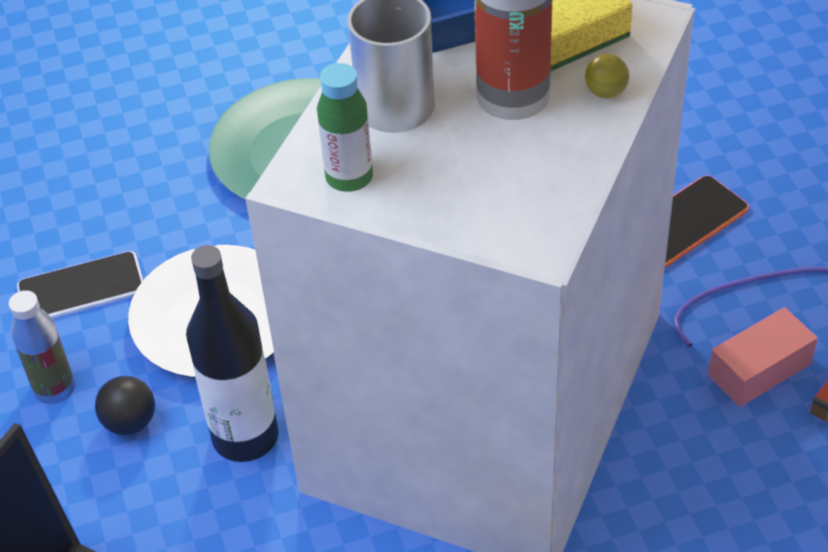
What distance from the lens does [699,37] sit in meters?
2.157

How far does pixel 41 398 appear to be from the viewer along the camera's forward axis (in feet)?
5.857

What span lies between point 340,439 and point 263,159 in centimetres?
56.6

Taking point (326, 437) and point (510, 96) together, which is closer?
point (510, 96)

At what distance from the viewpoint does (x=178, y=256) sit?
1903 mm

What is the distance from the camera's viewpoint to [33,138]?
208.4cm

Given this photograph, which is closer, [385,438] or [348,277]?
[348,277]

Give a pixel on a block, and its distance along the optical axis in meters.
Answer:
(762, 356), 1.730 meters

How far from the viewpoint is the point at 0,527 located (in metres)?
1.521

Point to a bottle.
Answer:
[40,350]

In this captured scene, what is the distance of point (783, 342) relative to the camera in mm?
1741

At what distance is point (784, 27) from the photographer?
216.4cm

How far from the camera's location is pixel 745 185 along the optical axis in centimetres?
196.8

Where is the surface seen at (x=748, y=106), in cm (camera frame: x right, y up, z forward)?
(44.3, 22.5, 206.2)

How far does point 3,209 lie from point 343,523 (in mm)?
662

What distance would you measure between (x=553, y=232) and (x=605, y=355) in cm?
28.1

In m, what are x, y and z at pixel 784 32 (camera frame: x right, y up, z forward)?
(0.513, 0.338, 2.156)

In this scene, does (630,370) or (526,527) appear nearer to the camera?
(526,527)

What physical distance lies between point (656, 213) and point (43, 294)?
0.760 metres
